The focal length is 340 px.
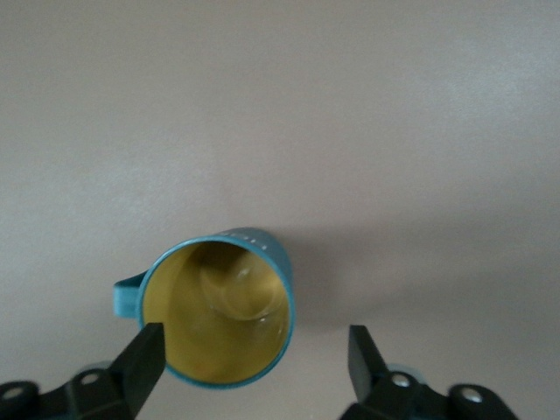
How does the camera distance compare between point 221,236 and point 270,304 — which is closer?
point 221,236

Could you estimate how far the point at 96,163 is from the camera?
27.5 centimetres

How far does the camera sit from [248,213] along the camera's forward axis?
0.269m

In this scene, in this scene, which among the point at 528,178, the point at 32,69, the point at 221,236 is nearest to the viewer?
the point at 221,236

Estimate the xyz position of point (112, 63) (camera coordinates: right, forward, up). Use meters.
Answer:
(-0.137, 0.271, 0.119)

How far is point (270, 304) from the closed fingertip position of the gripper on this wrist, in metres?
0.106

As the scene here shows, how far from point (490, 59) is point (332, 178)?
0.148m

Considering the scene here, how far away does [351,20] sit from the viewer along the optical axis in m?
0.258

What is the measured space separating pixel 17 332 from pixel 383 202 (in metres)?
0.323

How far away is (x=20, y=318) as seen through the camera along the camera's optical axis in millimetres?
285

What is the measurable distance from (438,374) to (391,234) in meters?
0.117

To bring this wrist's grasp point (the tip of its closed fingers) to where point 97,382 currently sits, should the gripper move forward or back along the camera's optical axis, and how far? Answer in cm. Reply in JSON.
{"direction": "back", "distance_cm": 5.9}

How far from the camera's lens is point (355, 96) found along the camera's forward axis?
260mm

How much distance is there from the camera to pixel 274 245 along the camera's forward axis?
9.79 inches

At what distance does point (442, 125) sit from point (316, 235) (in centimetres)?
12.8

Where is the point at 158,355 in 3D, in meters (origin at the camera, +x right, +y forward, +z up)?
(-0.053, 0.144, -0.062)

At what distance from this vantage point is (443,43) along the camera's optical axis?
254 mm

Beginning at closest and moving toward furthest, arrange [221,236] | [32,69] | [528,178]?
[221,236]
[528,178]
[32,69]

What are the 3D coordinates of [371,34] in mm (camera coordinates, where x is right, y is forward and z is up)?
(68, 258, 135)

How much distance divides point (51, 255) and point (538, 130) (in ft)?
1.311

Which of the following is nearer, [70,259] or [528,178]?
[528,178]

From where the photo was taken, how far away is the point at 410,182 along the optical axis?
0.853 feet

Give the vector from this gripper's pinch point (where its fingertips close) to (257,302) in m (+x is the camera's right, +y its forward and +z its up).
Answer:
(-0.009, 0.106, -0.013)

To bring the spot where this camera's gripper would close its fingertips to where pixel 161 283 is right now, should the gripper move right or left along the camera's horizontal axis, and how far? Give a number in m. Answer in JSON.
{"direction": "left", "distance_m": 0.059}

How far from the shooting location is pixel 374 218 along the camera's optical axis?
0.862 feet

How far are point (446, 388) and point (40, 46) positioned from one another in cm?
42.6
